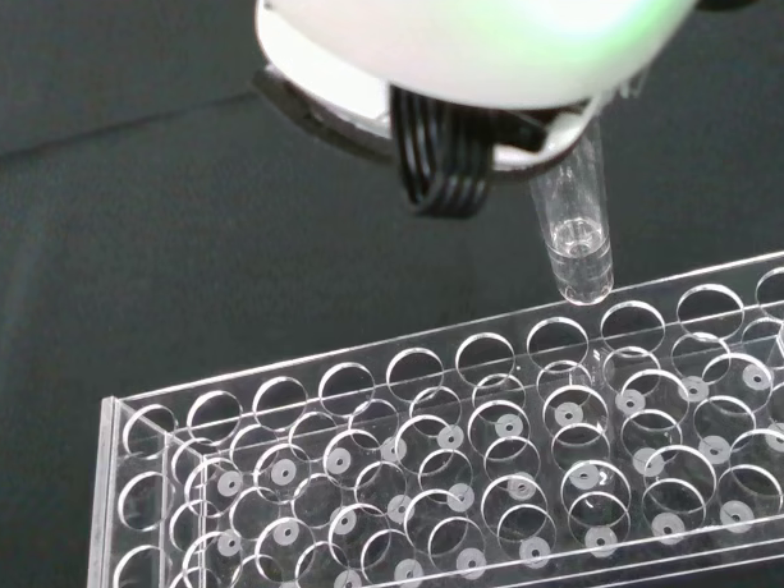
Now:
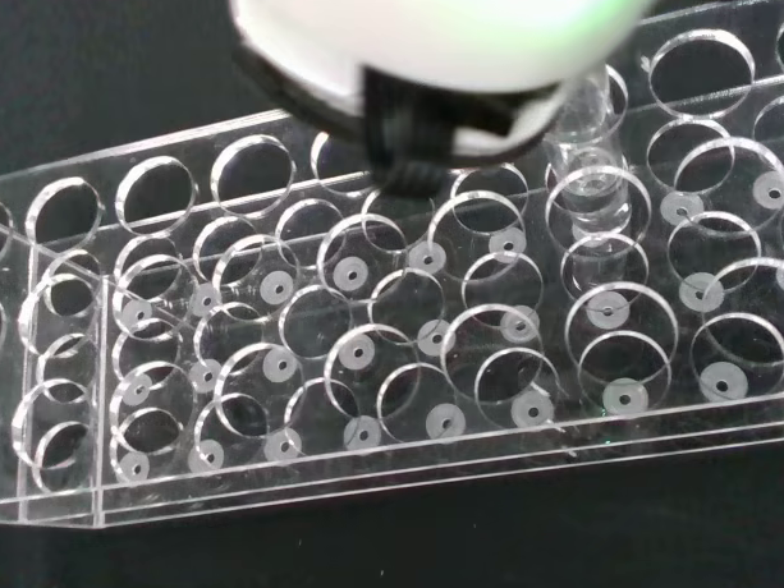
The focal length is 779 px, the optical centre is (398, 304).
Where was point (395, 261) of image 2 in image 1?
[427, 444]
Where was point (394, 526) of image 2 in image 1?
out of view
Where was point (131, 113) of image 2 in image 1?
[225, 324]
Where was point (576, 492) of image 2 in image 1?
out of view
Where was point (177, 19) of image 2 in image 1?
[262, 255]
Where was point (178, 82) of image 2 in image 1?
[262, 302]
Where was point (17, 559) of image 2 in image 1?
out of view
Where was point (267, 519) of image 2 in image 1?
out of view
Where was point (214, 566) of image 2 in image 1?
out of view
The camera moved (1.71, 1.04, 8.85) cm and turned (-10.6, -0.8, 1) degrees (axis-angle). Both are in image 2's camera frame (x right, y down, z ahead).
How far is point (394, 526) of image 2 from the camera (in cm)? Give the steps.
In image 1: out of view, so can't triangulate
Estimated depth: about 21.1 cm
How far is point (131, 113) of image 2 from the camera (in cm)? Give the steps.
In image 1: (225, 324)
Lens distortion: small
With the camera's turn undone = (225, 324) rotated by (10.6, 0.8, -1) degrees = (233, 182)
Parallax in x = 233 - 131 = 102 px
Pixels from centre = 233 - 398 = -165 px
Depth = (focal length * move right - pixels from centre * move ahead) / parallax = (779 * 1.71 - (-165) * 8.85) / 102 = (1332.09 - (-1460.25)) / 102 = 2792.34 / 102 = 27.4 cm
